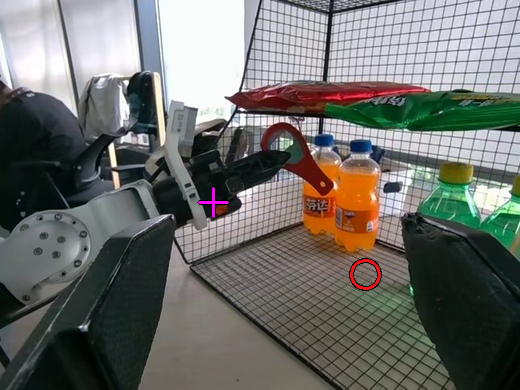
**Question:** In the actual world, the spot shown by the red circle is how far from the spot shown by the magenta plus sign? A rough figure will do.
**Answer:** 23 centimetres

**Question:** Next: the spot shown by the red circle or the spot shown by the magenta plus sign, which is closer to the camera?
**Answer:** the spot shown by the magenta plus sign

